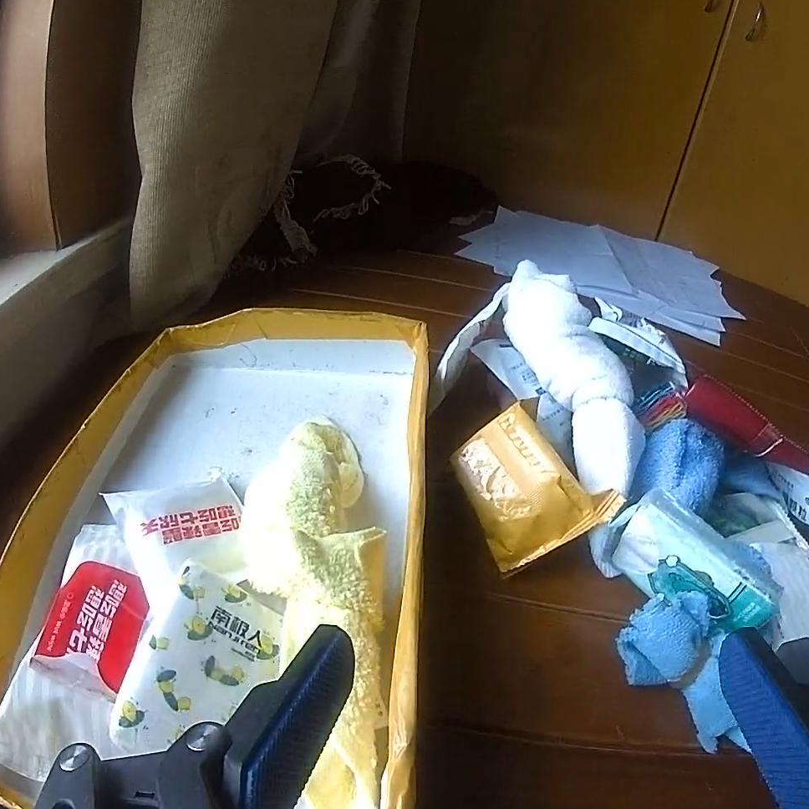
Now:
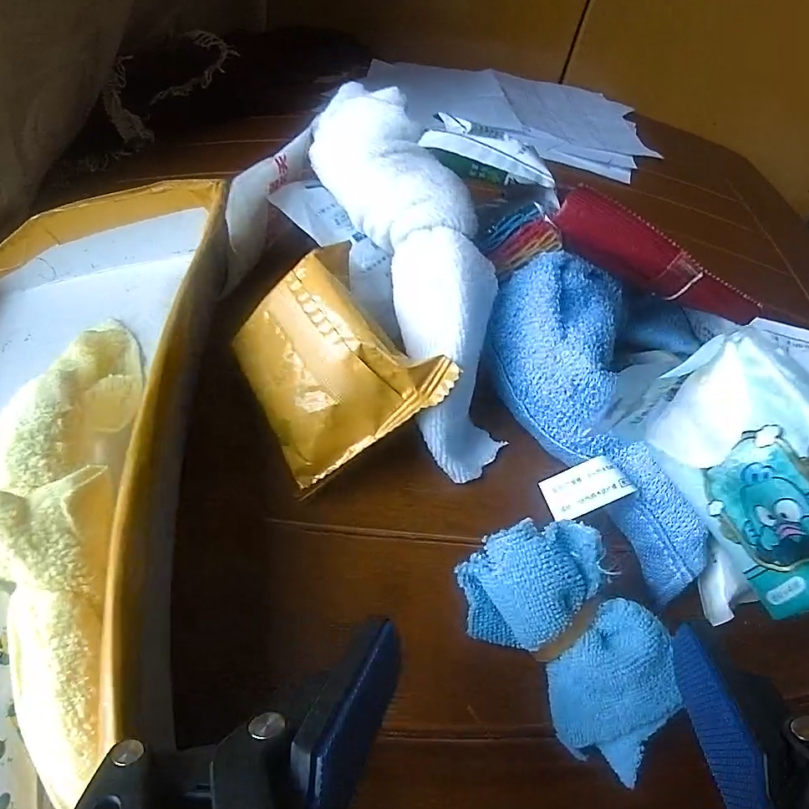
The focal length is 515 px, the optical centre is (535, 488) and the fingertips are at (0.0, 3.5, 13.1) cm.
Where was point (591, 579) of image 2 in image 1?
[704, 625]
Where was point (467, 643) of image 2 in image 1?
[619, 684]
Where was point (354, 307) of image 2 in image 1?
[551, 449]
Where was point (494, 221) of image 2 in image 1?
[641, 393]
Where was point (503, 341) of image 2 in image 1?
[643, 482]
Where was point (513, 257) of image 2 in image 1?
[653, 421]
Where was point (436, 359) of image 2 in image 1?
[608, 492]
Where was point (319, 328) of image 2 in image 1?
[527, 460]
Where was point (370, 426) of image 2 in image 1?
[558, 532]
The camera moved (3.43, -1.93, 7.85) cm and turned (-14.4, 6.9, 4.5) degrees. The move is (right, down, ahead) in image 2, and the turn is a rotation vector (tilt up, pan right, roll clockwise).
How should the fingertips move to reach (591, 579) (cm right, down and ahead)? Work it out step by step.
Match in image 1: (704, 625)
Lens distortion: too large to triangulate
Depth ~ 14.0 cm
Right of the camera = (x - centre x) * depth / focal length = (591 - 535) * 14.0 / 515 = 1.5 cm
Down from the camera = (y - centre y) * depth / focal length = (579 - 488) * 14.0 / 515 = 2.5 cm
From the fingertips = (right, down, depth) - fingertips = (1.5, 2.5, 14.0) - (0.0, 3.5, 13.1) = (1.5, -1.0, 0.9) cm
Between the fingers? maybe
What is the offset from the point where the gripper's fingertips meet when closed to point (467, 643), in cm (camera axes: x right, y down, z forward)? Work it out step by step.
Match in image 1: (619, 684)
Lens distortion: too large to triangulate
Depth ~ 15.4 cm
Right of the camera ~ -2.1 cm
Down from the camera ~ 4.8 cm
From the fingertips = (right, down, depth) - fingertips = (-2.1, 4.8, 15.4) - (0.0, 3.5, 13.1) = (-2.1, 1.3, 2.3) cm
Between the fingers? no
